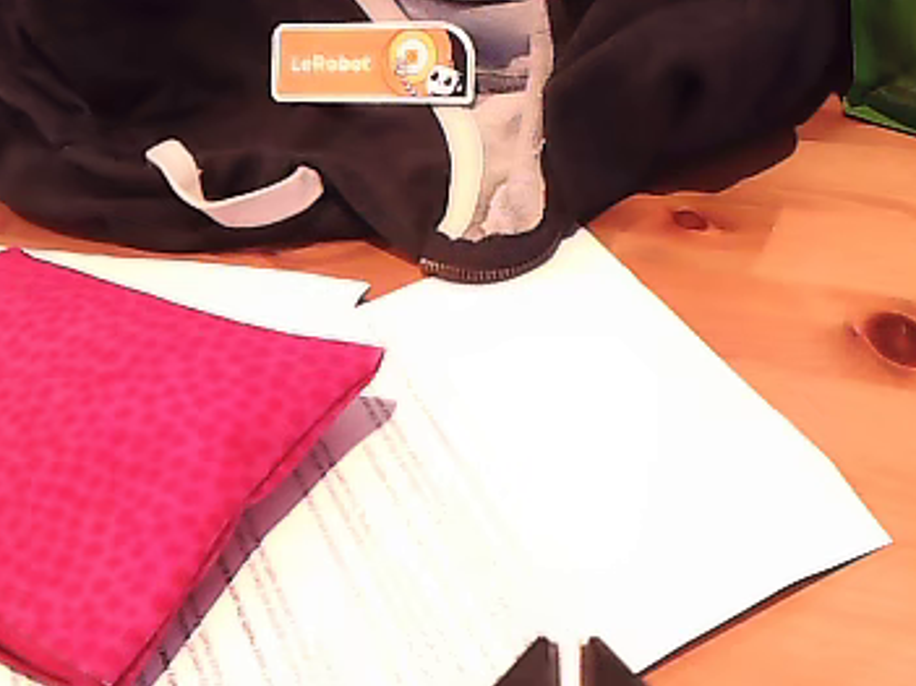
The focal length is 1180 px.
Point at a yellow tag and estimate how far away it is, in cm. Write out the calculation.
Location: (403, 61)
Edge pixels: (373, 22), (373, 100)
Apparent span = 100 - 22 = 78 px
Physical span ~ 3.5 cm
Depth = focal length * physical span / apparent span = 1180 * 3.5 / 78 = 52.9 cm
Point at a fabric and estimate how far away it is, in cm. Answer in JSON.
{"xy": [43, 457], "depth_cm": 38.2}
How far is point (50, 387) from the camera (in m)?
0.399
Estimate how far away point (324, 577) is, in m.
0.372
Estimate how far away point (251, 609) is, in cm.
36.7
